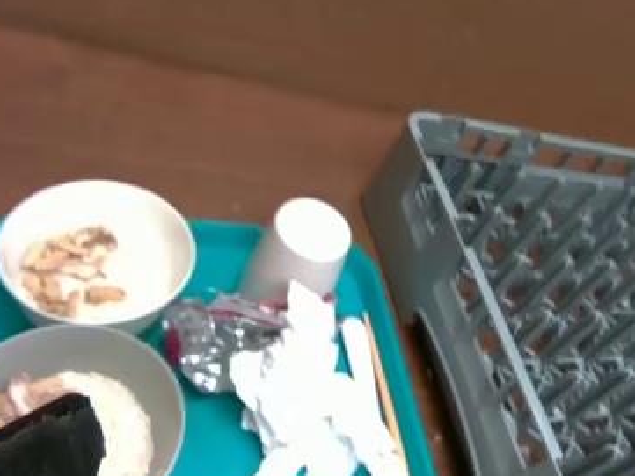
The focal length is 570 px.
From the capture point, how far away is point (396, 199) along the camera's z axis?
0.52 m

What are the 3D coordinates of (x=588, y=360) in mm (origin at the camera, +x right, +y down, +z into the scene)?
(259, 118, 525)

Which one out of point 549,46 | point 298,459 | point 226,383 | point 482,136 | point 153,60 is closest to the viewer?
point 298,459

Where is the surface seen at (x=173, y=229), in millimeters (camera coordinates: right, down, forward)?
(-103, -7, 427)

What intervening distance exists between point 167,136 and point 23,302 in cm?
24.5

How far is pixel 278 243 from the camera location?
0.40 m

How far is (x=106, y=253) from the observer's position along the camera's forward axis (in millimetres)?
430

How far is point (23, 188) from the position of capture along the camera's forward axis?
0.46 m

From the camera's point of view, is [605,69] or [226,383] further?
[605,69]

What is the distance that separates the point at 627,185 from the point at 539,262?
185 mm

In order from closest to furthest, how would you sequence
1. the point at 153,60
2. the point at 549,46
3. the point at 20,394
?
the point at 20,394
the point at 153,60
the point at 549,46

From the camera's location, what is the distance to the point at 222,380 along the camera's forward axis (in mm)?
393

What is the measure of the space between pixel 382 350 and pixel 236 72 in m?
0.36

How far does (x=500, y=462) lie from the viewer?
369mm

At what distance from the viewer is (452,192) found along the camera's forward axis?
0.59 metres

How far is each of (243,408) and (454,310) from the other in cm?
16.9

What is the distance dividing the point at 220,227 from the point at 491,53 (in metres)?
0.40

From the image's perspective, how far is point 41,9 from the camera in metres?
0.57

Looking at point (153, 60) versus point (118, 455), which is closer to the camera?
point (118, 455)

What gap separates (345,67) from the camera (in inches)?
25.54

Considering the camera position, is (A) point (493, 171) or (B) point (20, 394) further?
(A) point (493, 171)

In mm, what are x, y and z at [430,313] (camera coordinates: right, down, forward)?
(91, 61, 455)

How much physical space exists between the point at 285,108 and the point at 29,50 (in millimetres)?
254
